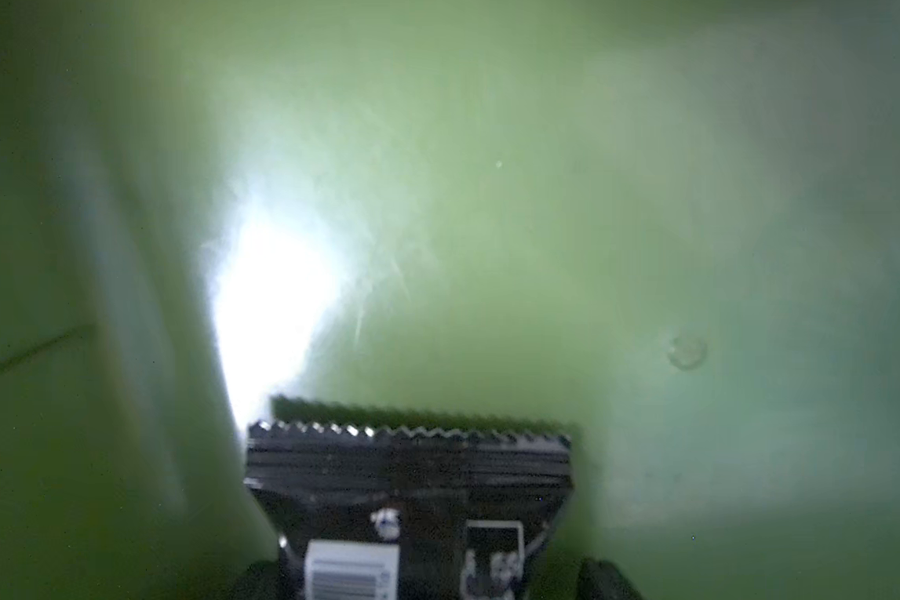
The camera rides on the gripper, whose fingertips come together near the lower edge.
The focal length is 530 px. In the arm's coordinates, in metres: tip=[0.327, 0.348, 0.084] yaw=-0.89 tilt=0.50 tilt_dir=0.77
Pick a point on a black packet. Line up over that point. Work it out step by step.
Black packet: pixel (403, 597)
Spot straight below the gripper: (430, 589)
Offset right in the image ≈ -0.003 m
Offset up in the image ≈ 0.005 m
Image right, in the arm's axes = (cos(yaw), sin(yaw)) = (cos(-0.89), sin(-0.89)) = (0.629, -0.777)
Image up, in the arm's axes = (-sin(yaw), cos(yaw)) = (0.777, 0.629)
Move = offset right * image right + offset up * image up = -0.003 * (0.629, -0.777) + 0.005 * (0.777, 0.629) = (0.002, 0.005) m
Target = tip + move = (0.327, 0.348) + (0.002, 0.005) = (0.329, 0.353) m
Length of the move = sqrt(0.002^2 + 0.005^2) = 0.005 m
Already lined up (within 0.02 m)? 0.005 < 0.02, so yes
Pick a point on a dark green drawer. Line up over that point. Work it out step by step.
Dark green drawer: pixel (747, 229)
Spot straight below the gripper: (430, 589)
Offset right in the image ≈ 0.049 m
Offset up in the image ≈ 0.059 m
Image right, in the arm's axes = (cos(yaw), sin(yaw)) = (cos(-0.89), sin(-0.89)) = (0.629, -0.777)
Image up, in the arm's axes = (-sin(yaw), cos(yaw)) = (0.777, 0.629)
Move = offset right * image right + offset up * image up = 0.049 * (0.629, -0.777) + 0.059 * (0.777, 0.629) = (0.077, -0.001) m
Target = tip + move = (0.327, 0.348) + (0.077, -0.001) = (0.404, 0.347) m
Length of the move = sqrt(0.077^2 + (-0.001)^2) = 0.077 m
Already lined up (within 0.02 m)? 0.077 >= 0.02, so no
